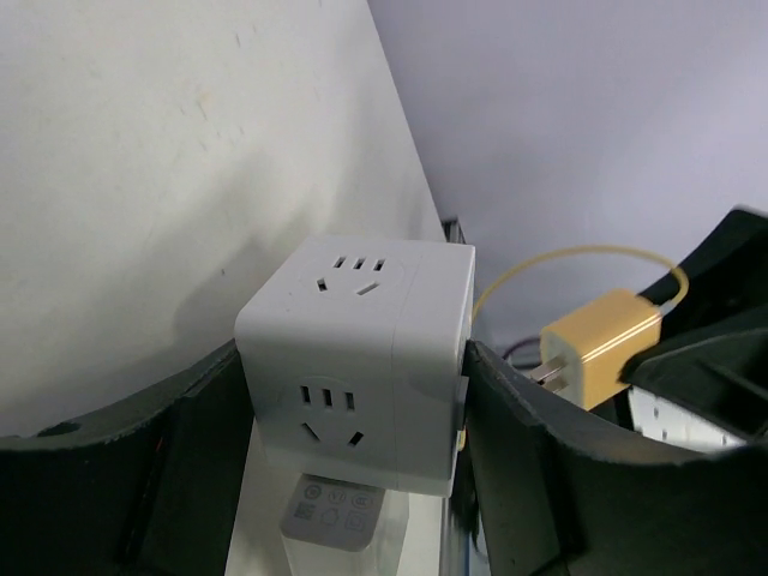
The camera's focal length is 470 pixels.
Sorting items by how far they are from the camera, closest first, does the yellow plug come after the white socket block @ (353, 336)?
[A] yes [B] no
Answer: [A]
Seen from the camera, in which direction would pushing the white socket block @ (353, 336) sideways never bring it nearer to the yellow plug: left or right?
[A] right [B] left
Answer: [B]
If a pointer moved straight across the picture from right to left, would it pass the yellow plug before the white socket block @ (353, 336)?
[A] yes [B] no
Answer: [A]
